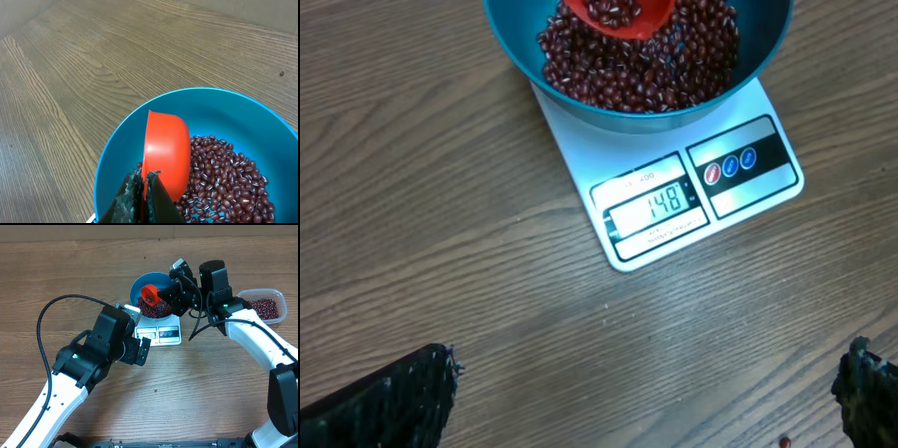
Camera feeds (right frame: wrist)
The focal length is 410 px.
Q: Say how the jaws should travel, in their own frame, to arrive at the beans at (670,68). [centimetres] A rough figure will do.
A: 1 to the right, 5 up and 21 forward
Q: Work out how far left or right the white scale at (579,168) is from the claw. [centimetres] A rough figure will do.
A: 5 to the left
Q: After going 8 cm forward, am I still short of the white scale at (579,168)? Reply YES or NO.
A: YES
